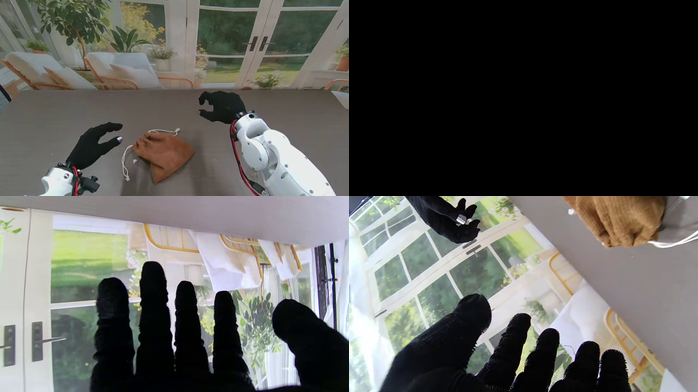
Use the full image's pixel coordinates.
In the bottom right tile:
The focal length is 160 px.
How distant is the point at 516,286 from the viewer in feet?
2.005

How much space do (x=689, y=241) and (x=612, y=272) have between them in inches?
7.73

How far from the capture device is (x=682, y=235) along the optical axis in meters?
0.195

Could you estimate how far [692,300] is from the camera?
0.239 m

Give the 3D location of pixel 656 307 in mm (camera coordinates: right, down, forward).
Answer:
(270, 27, 321)

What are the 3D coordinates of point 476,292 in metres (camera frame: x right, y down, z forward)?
(-0.192, -0.005, 0.632)

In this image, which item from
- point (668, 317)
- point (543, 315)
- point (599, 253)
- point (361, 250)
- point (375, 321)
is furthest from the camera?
point (361, 250)

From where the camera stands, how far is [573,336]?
53.2 cm

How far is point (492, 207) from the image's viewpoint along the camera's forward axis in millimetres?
751

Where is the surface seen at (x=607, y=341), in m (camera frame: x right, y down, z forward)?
(0.273, 0.157, 0.514)

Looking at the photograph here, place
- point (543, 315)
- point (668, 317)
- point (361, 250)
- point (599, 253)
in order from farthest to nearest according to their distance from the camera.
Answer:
point (361, 250), point (543, 315), point (599, 253), point (668, 317)

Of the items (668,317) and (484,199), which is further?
(484,199)

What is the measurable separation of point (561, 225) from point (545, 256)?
0.178 meters

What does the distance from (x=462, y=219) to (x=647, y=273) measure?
14.35 inches

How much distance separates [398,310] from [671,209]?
86.9cm

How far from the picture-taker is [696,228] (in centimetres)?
17.9

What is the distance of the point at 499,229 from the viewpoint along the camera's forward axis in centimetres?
70.4

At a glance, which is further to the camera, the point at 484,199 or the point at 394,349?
the point at 484,199

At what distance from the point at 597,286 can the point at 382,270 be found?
0.935m

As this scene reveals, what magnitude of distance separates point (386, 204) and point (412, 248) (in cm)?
38.1

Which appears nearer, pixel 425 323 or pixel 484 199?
pixel 425 323

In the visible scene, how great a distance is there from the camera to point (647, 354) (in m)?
0.484

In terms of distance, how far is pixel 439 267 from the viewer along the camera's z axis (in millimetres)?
681
